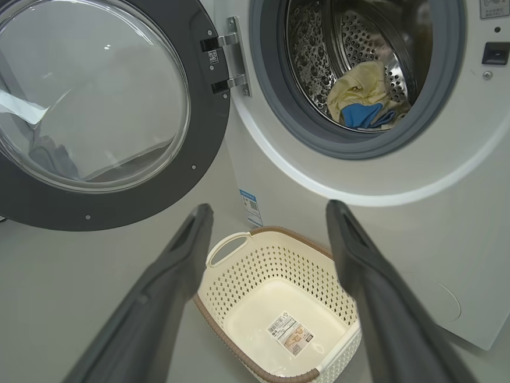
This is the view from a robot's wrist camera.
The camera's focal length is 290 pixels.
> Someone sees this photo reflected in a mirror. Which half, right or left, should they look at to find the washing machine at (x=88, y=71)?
right
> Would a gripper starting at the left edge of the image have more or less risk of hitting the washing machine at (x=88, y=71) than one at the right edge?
more
